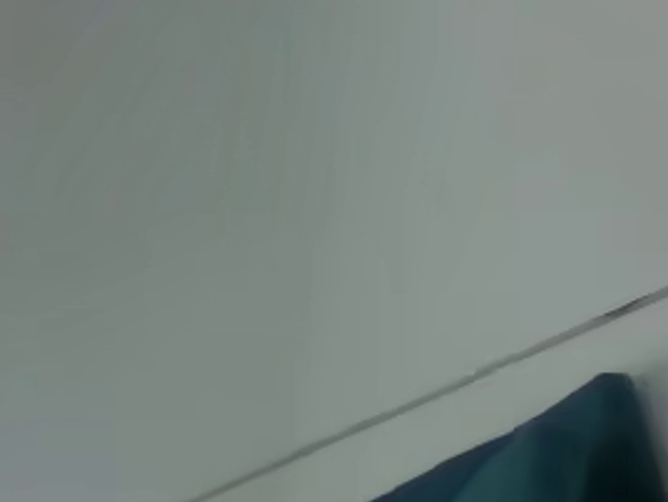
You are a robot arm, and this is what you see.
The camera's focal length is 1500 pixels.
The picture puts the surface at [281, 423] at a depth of 58 cm.
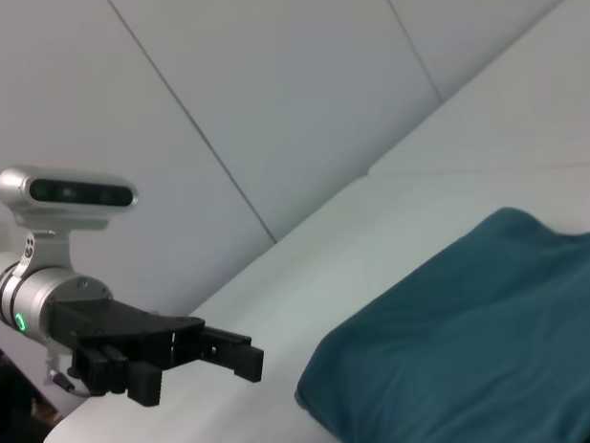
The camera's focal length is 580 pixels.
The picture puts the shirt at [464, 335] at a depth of 43 cm.
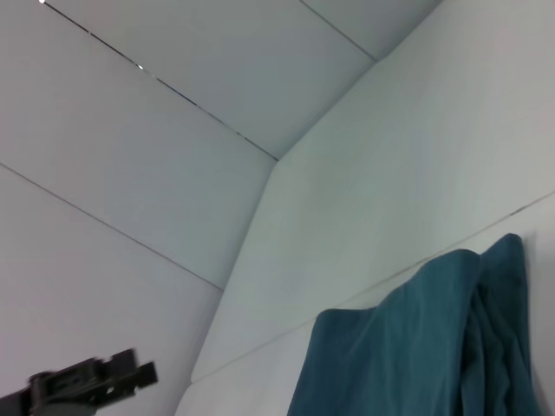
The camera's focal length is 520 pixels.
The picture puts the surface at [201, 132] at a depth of 128 cm.
